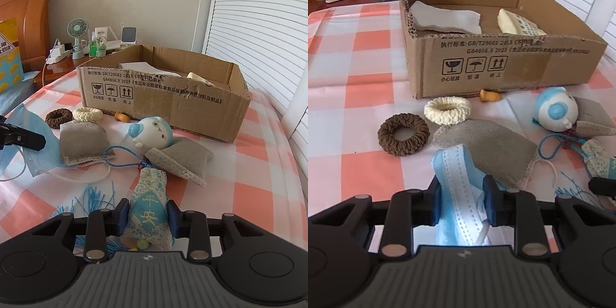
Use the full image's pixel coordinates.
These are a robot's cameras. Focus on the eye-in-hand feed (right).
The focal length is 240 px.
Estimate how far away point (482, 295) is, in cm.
4.4
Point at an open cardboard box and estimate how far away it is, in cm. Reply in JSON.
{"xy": [500, 62], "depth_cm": 24.3}
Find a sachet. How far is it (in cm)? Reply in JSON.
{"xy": [605, 165], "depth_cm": 20.3}
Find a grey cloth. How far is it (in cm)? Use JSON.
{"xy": [445, 19], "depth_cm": 32.7}
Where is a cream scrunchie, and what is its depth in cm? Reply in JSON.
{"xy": [447, 110], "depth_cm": 22.7}
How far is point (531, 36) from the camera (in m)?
0.229
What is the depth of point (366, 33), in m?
0.331
